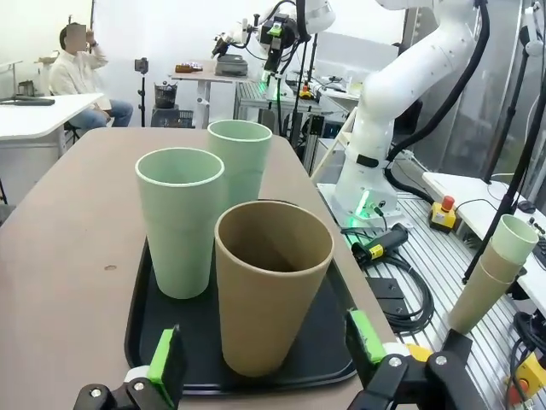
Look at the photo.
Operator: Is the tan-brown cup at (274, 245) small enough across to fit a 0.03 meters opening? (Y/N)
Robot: N
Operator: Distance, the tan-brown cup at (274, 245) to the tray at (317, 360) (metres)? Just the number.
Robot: 0.136
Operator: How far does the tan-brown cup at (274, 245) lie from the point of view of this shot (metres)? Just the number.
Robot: 0.255
